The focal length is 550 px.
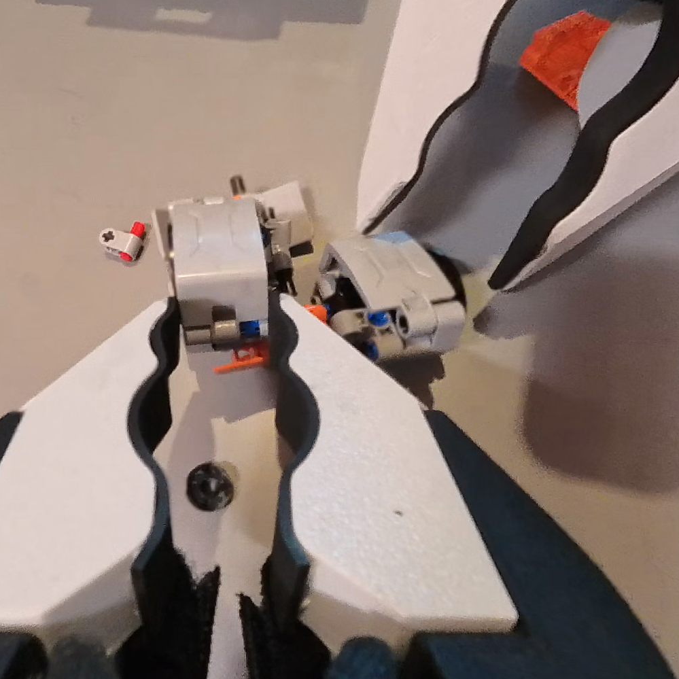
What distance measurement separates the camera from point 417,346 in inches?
6.16

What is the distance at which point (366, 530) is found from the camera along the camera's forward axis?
0.074m

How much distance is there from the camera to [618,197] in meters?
0.155

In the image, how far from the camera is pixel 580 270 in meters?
0.208

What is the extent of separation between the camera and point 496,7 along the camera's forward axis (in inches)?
5.12

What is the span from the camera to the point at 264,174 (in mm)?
216

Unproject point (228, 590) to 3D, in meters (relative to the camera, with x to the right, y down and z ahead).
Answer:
(-0.037, 0.080, 0.168)

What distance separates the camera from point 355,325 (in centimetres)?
15.4

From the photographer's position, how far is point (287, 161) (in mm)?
218

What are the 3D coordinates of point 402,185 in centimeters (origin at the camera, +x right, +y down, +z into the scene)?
(1.4, -4.0, 15.5)

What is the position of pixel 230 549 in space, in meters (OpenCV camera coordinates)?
(-0.037, 0.068, 0.171)

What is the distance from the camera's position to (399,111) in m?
0.144
